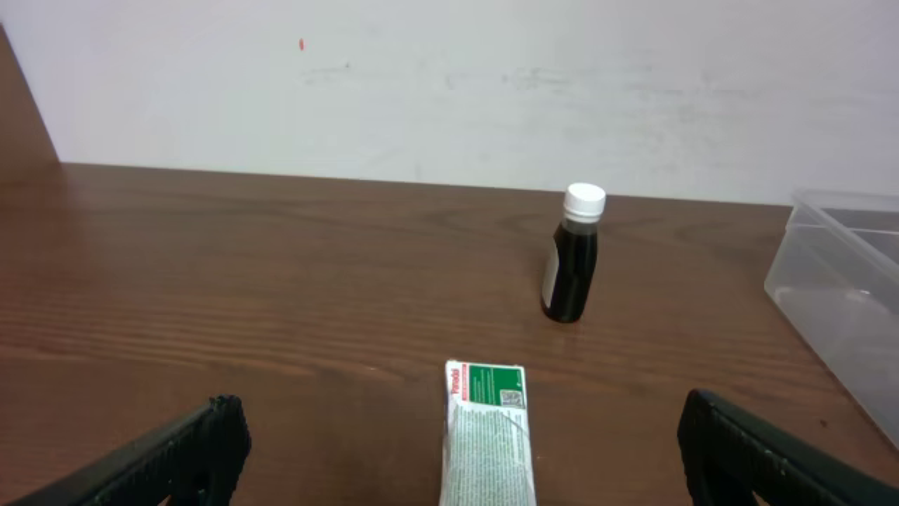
In the gripper's forward direction, the gap from the tips to the box at x=832, y=283 measures 24.0 cm.
To be in line with the box at x=832, y=283, the fingertips should slide 30.0 cm to the right.
